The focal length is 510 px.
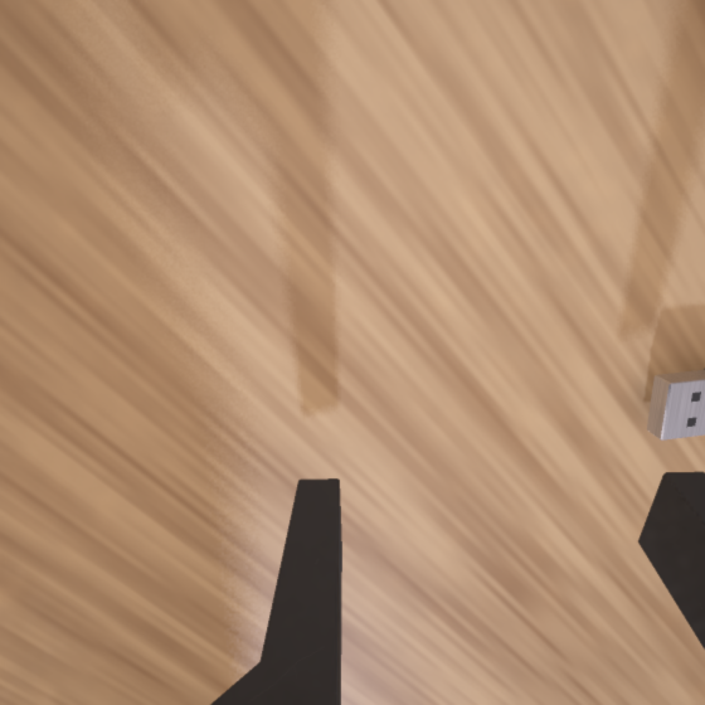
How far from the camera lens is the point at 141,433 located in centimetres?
9.2

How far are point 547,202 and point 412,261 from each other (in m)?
0.025

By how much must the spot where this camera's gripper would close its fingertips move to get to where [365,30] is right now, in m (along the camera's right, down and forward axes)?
(-0.022, -0.075, -0.011)

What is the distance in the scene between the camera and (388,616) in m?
0.113

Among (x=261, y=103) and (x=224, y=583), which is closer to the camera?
(x=261, y=103)

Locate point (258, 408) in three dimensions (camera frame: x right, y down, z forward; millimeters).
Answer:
(-17, 10, 93)

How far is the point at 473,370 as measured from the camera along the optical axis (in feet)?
0.313

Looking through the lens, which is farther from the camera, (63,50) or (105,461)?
(105,461)

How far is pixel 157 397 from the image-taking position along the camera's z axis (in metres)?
0.090

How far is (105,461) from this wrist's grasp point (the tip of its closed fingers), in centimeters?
7.0

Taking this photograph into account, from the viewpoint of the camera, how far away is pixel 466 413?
3.87 inches

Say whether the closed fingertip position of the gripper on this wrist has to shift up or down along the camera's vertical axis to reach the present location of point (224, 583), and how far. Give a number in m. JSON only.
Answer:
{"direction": "down", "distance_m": 0.020}

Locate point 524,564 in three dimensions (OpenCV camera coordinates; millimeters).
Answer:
(38, 47, 113)

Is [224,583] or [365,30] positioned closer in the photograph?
[365,30]

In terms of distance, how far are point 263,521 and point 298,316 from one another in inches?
1.68

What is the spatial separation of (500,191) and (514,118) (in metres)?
0.011

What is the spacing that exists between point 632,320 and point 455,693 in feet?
0.319

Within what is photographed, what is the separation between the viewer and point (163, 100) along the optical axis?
0.075 metres

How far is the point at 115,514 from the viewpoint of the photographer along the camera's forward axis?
0.096 m

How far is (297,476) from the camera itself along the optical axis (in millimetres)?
98

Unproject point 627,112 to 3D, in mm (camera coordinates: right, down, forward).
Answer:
(45, -39, 83)

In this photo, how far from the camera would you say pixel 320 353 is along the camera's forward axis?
0.298 feet

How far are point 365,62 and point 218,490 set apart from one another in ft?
0.257

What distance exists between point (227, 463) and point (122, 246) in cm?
4.3
